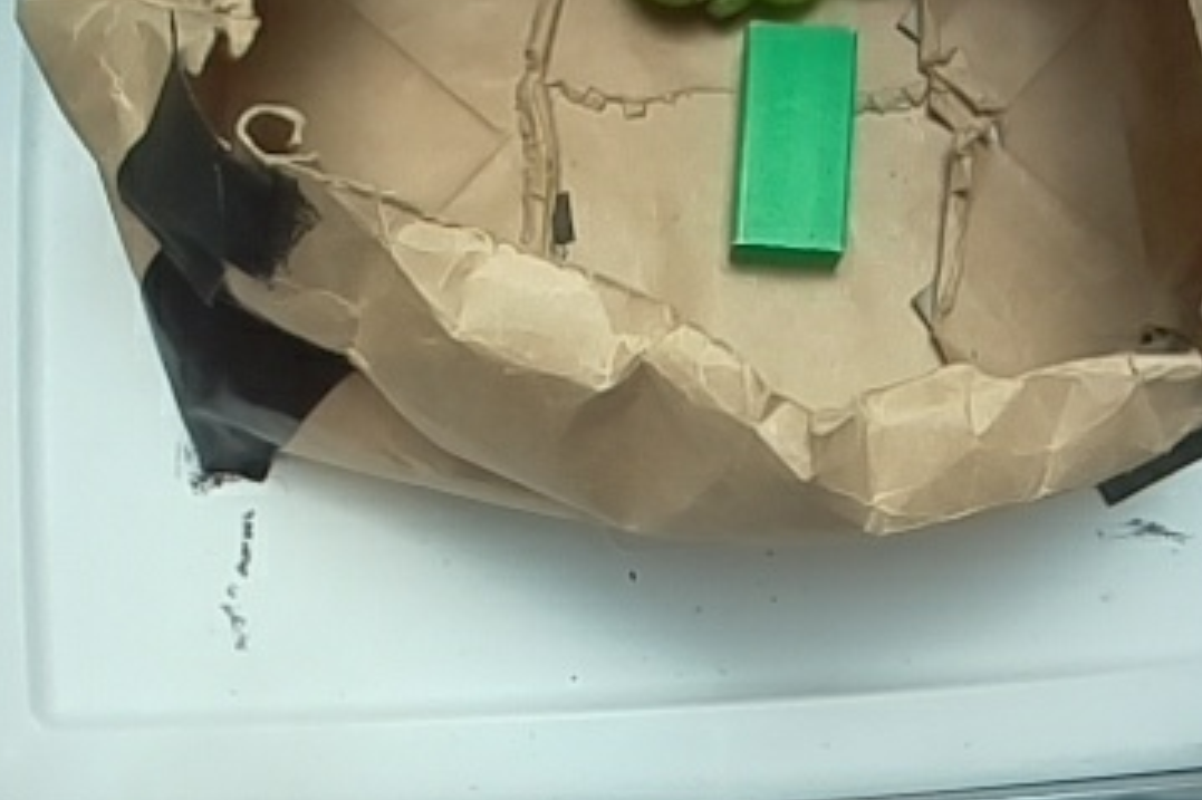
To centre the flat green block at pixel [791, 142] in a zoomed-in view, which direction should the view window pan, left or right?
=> right
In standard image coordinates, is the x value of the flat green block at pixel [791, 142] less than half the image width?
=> no
